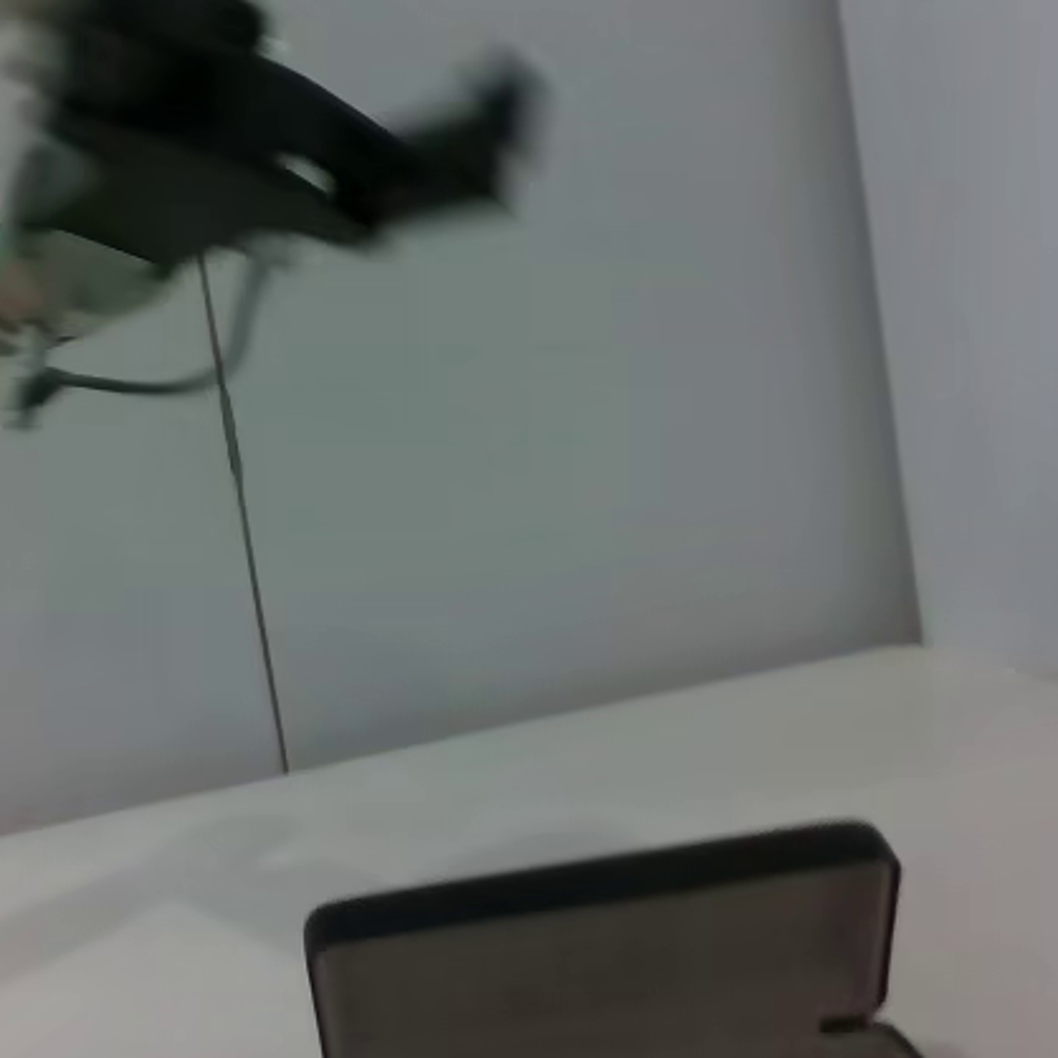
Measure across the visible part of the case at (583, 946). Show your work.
Physical span: about 16.7 cm
Edge pixels: (304, 946), (892, 946)
Apparent span = 892 - 304 = 588 px
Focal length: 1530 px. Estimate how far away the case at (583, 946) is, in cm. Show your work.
Distance from the camera = focal length * physical span / apparent span = 1530 * 16.7 / 588 = 43.5 cm
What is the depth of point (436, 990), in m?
0.429
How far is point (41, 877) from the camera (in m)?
0.730
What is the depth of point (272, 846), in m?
0.724
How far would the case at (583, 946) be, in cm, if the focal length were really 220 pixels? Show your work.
Distance from the camera = focal length * physical span / apparent span = 220 * 16.7 / 588 = 6.2 cm
